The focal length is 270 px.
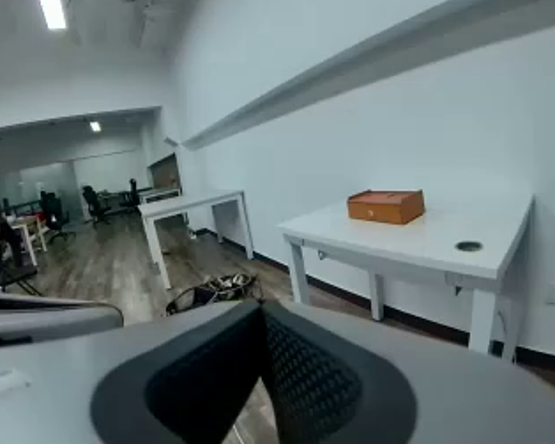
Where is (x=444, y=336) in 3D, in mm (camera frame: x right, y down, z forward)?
(882, 641, 1292)

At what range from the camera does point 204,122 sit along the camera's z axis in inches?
114.16

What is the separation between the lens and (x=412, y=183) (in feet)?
4.02

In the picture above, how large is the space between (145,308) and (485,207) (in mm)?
2507

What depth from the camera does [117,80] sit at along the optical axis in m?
3.40

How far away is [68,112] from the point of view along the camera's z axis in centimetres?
311.2

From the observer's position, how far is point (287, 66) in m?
1.51

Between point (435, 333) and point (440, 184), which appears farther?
point (435, 333)

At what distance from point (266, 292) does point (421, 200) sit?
161.6 centimetres

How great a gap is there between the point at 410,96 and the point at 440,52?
0.25 meters

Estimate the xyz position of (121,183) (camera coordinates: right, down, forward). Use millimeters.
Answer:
(-3694, -817, 5696)

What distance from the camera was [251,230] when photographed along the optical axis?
2.89 meters

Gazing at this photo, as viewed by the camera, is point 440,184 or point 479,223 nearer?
point 479,223

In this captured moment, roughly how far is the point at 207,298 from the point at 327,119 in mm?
1597

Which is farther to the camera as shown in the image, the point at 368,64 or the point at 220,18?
the point at 220,18

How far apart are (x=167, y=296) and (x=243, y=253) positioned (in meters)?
1.06

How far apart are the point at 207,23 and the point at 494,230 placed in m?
2.97

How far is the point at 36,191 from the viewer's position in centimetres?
471.9

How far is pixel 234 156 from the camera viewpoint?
2838mm

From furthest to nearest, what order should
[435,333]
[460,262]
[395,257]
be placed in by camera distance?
[435,333]
[395,257]
[460,262]

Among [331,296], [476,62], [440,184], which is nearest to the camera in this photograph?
[476,62]

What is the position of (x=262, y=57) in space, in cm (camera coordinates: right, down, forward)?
(-10.5, -118.2, 168.9)

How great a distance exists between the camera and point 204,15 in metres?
2.27
